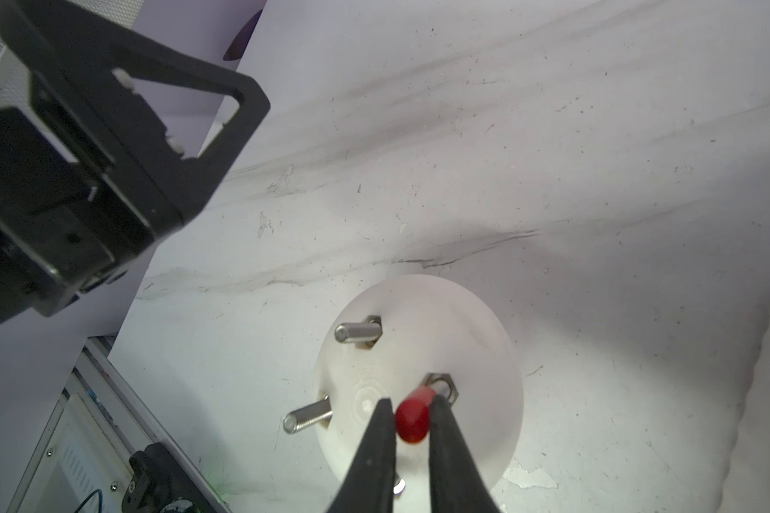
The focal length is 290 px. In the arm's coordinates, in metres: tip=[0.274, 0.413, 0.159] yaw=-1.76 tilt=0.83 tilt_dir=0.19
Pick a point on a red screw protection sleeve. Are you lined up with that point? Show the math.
Red screw protection sleeve: at (412, 420)
Spot straight below the gripper: (410, 413)
Offset right in the image ≈ 0.004 m
Offset up in the image ≈ 0.000 m
Image right, in the arm's axes = (cos(yaw), sin(yaw)) = (cos(-1.76), sin(-1.76)) = (-0.188, -0.982)
Image up, in the arm's axes = (-sin(yaw), cos(yaw)) = (0.982, -0.188)
Move = offset right × image right + offset up × image up = 0.004 × (-0.188, -0.982) + 0.000 × (0.982, -0.188) = (-0.001, -0.004) m
Target = tip + move = (0.274, 0.413) + (-0.001, -0.004) = (0.273, 0.409) m
Length of the move = √((-0.001)² + (-0.004)²) = 0.004 m
Lined up (within 0.02 m)? 0.004 < 0.02, so yes
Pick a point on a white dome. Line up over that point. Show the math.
White dome: at (470, 343)
Spot straight below the gripper: (410, 413)
Offset right in the image ≈ 0.013 m
Offset up in the image ≈ 0.020 m
Image right, in the arm's axes = (cos(yaw), sin(yaw)) = (cos(-1.76), sin(-1.76)) = (-0.188, -0.982)
Image up, in the arm's axes = (-sin(yaw), cos(yaw)) = (0.982, -0.188)
Move = offset right × image right + offset up × image up = 0.013 × (-0.188, -0.982) + 0.020 × (0.982, -0.188) = (0.017, -0.017) m
Target = tip + move = (0.274, 0.413) + (0.017, -0.017) = (0.291, 0.396) m
Length of the move = √(0.017² + (-0.017)²) = 0.024 m
Lined up already (within 0.02 m)? 0.024 ≥ 0.02, so no
